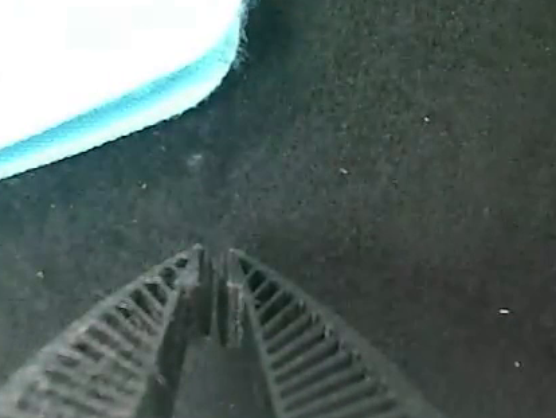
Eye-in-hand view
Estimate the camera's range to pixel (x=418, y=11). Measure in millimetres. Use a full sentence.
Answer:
From where the picture was taken, pixel (x=418, y=11) is about 160 mm away.
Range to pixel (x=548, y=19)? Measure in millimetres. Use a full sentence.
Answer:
From where the picture was taken, pixel (x=548, y=19) is about 156 mm away.
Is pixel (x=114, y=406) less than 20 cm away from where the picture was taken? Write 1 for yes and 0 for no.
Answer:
1
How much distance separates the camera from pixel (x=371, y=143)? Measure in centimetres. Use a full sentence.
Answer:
From where the picture was taken, pixel (x=371, y=143) is about 15.2 cm away.
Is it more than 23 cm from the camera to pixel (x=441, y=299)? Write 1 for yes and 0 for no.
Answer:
0
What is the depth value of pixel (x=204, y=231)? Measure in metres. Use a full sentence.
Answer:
Pixel (x=204, y=231) sits 0.157 m from the camera.
